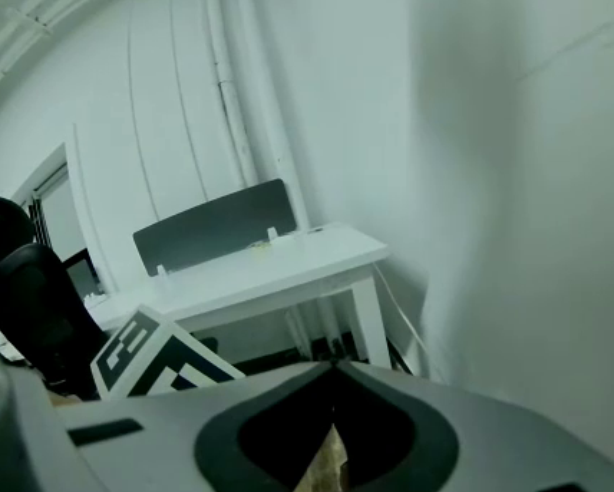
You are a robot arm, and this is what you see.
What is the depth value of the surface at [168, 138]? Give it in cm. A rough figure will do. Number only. 100
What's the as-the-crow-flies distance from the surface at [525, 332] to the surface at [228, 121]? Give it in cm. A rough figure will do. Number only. 123
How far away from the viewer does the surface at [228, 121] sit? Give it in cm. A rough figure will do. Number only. 94
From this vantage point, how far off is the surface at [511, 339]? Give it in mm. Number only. 246
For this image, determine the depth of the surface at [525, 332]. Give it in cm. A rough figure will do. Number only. 21
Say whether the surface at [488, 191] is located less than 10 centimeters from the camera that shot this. No.
